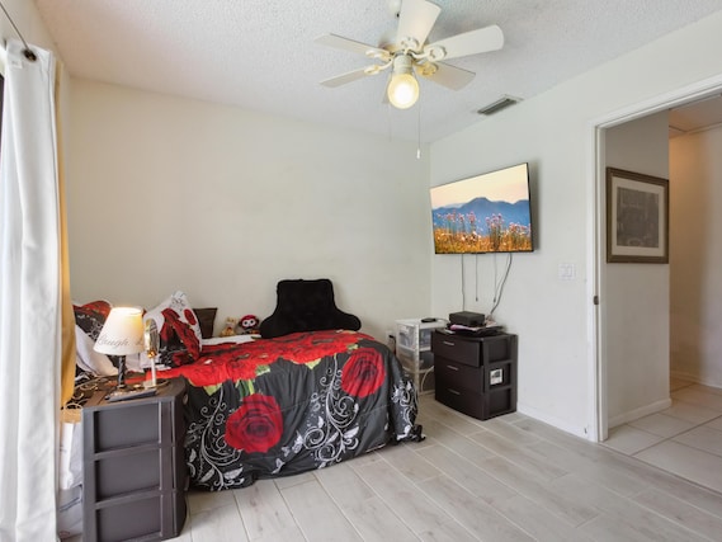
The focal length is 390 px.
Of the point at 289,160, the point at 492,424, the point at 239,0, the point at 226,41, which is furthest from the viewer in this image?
the point at 289,160

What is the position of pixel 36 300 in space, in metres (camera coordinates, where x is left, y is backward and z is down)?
(1.36, -1.67, 0.12)

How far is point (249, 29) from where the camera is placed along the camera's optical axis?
218cm

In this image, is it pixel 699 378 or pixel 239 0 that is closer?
pixel 239 0

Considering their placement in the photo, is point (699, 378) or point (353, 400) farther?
point (699, 378)

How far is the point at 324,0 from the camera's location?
1.93 metres

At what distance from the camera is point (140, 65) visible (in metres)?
2.64

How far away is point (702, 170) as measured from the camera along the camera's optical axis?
376 cm

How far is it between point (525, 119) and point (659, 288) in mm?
1781

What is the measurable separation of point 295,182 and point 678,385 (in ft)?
13.9

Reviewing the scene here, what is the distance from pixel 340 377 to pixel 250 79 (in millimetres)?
2173

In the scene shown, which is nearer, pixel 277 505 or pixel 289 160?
pixel 277 505

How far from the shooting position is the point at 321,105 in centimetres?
323

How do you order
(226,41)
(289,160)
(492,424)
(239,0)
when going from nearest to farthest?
1. (239,0)
2. (226,41)
3. (492,424)
4. (289,160)

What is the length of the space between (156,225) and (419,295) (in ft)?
8.45

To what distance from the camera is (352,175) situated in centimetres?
383

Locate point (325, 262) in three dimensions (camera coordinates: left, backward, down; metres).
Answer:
(0.33, -3.71, -0.09)

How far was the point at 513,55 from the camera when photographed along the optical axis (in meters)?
2.40

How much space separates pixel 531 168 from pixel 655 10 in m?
1.23

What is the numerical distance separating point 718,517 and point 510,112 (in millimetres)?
2928

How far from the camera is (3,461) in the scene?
62.5 inches

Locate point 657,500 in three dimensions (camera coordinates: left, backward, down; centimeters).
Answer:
(-152, -192, 118)

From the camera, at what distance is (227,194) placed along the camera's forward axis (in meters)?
3.30
